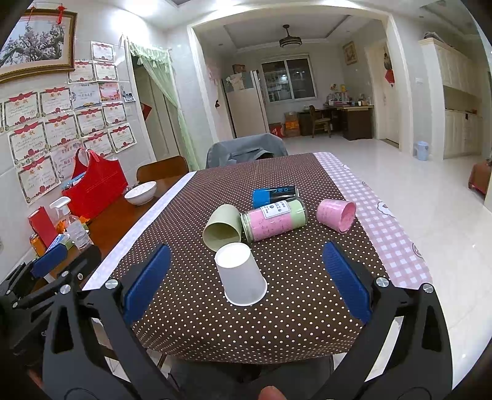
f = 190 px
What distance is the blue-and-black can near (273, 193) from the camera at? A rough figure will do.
46 centimetres.

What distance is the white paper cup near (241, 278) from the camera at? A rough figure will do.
24 centimetres.

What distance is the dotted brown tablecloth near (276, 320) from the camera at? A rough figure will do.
22 centimetres.

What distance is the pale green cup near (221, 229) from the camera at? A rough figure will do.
41 centimetres.

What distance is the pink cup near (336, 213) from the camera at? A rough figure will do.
34 centimetres.

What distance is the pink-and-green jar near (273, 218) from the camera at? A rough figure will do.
37 centimetres.

